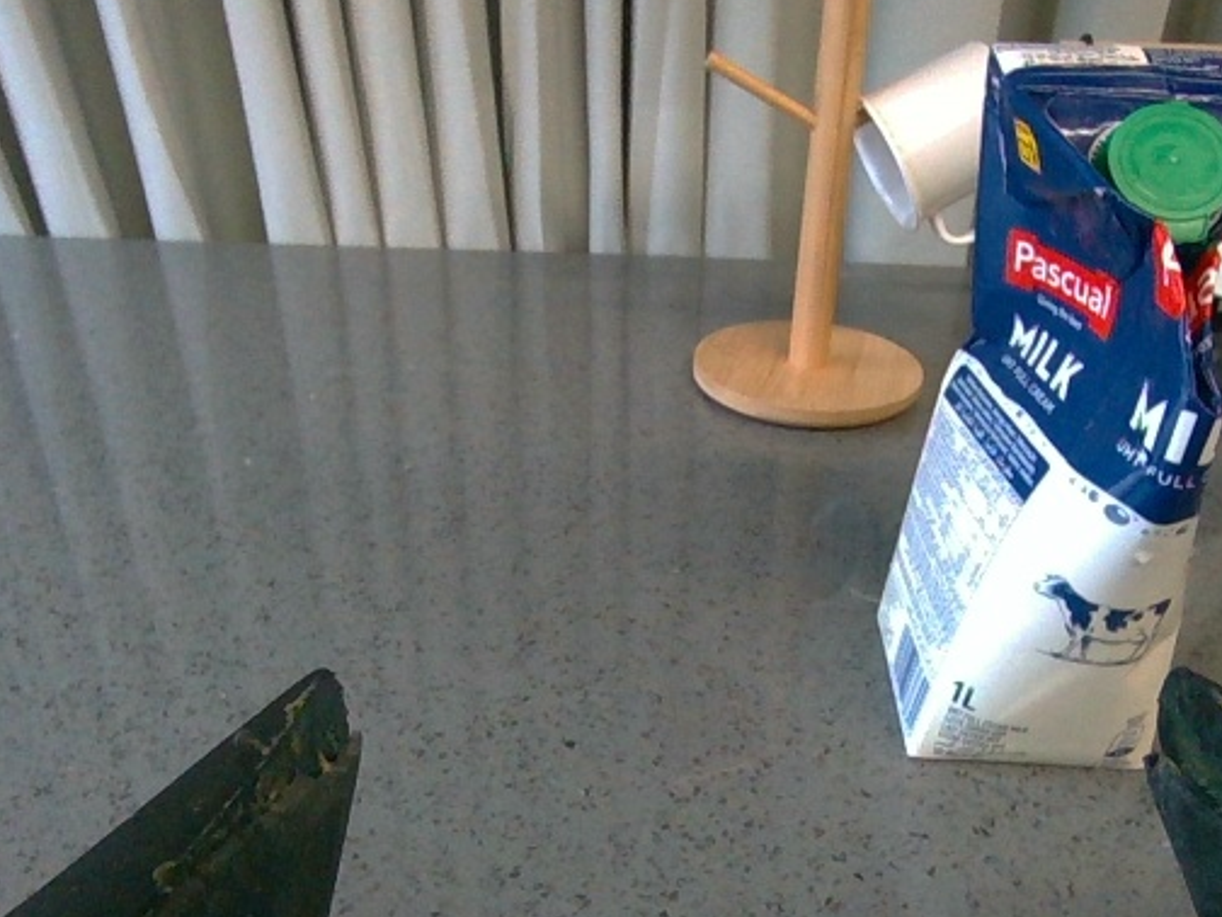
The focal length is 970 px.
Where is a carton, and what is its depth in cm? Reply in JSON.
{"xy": [1063, 416], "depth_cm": 24.6}
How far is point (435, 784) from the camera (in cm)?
28.0
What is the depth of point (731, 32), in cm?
65.6
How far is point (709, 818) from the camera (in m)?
0.272
